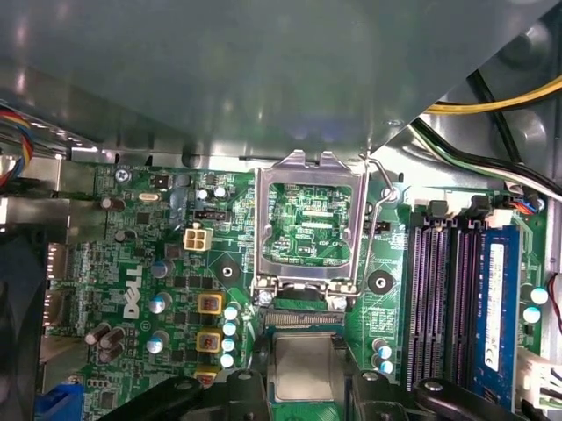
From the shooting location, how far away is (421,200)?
6.69 inches

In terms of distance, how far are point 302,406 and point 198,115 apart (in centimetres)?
14.0

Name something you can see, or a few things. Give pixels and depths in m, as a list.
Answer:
- open plate [309, 274]: 0.167 m

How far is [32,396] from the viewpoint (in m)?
0.121

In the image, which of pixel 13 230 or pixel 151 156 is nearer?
pixel 13 230

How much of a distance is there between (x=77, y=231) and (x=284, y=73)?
0.124m

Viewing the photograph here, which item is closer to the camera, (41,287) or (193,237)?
(41,287)

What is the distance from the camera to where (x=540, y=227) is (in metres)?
0.171

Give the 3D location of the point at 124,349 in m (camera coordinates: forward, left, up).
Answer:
(0.172, 0.079, -0.067)

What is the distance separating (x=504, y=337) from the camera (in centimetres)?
14.2

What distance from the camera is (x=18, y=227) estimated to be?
0.364ft

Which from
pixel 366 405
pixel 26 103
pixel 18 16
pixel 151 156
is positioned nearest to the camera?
pixel 18 16

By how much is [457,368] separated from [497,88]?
14.6 centimetres

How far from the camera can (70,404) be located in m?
0.163

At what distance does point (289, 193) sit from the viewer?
17.4 centimetres

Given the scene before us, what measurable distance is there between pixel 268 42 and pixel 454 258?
0.144 meters

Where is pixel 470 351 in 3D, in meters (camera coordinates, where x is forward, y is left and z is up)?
(0.163, -0.089, -0.065)

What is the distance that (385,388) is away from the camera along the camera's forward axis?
10.6 centimetres
